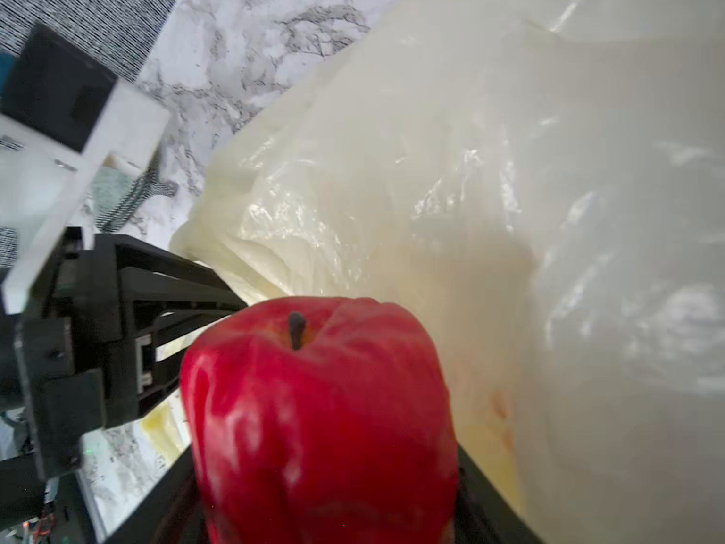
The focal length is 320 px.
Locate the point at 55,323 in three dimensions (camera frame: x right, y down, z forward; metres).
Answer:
(-0.116, 0.018, 0.106)

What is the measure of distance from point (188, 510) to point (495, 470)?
6.63 inches

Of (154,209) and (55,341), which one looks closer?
(55,341)

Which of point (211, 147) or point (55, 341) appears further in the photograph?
point (211, 147)

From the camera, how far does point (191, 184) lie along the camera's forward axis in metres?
0.329

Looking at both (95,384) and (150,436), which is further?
(150,436)

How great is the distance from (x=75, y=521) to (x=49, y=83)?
1.349ft

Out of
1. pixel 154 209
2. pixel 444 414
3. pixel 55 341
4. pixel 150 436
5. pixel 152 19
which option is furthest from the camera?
pixel 152 19

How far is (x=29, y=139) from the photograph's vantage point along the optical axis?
92 millimetres

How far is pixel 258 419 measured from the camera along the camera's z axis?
0.203 feet

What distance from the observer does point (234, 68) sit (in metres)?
0.333

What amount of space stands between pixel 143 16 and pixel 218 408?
22.58 inches

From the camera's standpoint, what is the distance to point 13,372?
107 millimetres

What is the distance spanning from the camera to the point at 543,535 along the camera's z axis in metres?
0.063

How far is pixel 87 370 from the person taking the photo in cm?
11.1

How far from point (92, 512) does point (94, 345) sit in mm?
327

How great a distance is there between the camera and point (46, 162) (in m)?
0.100

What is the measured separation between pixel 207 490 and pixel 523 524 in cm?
6.3

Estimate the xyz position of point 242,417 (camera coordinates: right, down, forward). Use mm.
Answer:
(-25, 27, 62)

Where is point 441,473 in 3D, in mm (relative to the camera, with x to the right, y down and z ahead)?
(17, 42, 74)

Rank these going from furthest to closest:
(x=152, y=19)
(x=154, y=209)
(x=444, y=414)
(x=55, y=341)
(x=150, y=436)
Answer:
(x=152, y=19) → (x=154, y=209) → (x=150, y=436) → (x=55, y=341) → (x=444, y=414)

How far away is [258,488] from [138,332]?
0.108 m

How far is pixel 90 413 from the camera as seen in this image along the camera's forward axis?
0.110 meters
